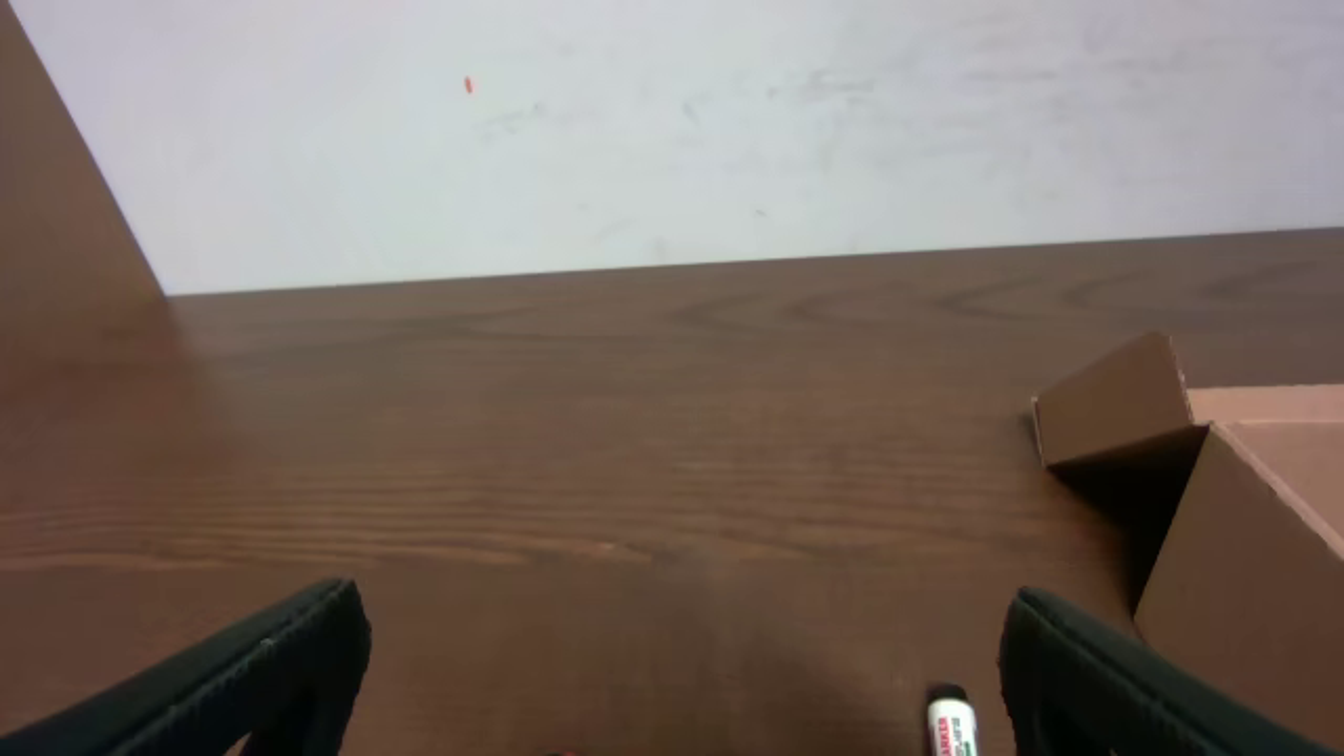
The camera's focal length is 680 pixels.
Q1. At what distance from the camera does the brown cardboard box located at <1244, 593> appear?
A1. About 8.0 inches.

